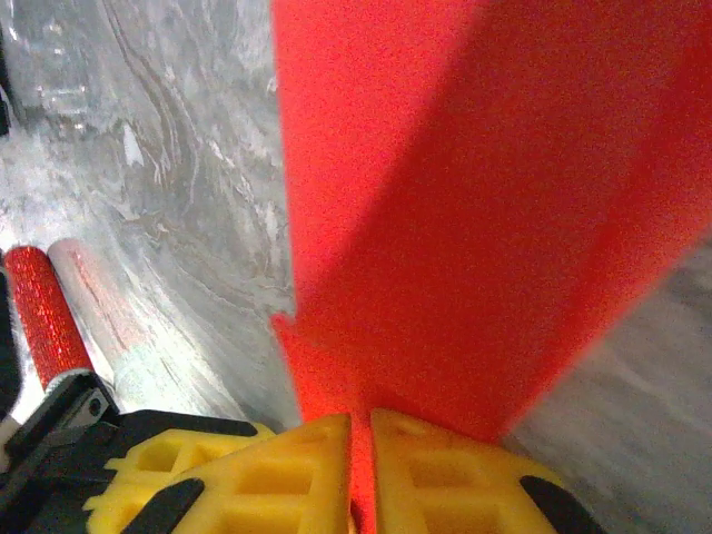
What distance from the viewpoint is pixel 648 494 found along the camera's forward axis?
0.060 metres

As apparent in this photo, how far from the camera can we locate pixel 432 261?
0.074 metres

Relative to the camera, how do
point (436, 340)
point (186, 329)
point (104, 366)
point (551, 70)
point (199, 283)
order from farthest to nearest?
point (104, 366), point (186, 329), point (199, 283), point (436, 340), point (551, 70)

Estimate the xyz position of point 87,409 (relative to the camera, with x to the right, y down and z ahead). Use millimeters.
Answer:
(-93, 49, 149)

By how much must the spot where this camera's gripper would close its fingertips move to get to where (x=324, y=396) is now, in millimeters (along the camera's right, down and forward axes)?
(-10, -2, 20)

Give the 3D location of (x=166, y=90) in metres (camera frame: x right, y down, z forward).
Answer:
(-0.063, -0.058, 0.142)

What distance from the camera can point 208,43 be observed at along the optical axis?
4.54 inches

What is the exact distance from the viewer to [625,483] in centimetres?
6.2

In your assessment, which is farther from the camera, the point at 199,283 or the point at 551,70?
the point at 199,283

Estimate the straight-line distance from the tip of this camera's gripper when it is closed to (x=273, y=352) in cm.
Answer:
4.9

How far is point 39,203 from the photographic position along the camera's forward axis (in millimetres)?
417

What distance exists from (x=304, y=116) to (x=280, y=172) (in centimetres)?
1.9

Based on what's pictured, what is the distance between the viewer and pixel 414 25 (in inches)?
2.55

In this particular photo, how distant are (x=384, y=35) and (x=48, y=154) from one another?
0.348 metres

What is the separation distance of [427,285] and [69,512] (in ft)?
0.342

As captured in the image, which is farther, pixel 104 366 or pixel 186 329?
pixel 104 366

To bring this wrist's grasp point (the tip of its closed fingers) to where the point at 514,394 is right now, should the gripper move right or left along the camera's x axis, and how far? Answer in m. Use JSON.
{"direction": "right", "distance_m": 0.024}

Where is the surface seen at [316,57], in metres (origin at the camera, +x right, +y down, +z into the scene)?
(-0.008, -0.040, 0.083)

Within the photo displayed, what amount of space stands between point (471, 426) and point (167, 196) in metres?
0.139

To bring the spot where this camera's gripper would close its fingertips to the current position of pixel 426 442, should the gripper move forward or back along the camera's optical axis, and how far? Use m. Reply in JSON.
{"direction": "back", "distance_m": 0.018}

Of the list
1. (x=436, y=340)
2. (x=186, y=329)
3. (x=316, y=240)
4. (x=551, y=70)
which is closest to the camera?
(x=551, y=70)

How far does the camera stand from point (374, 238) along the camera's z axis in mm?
83

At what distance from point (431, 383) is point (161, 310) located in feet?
0.543

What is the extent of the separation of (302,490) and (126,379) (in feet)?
0.973

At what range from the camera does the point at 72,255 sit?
350 millimetres

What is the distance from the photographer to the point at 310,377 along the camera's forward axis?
117mm
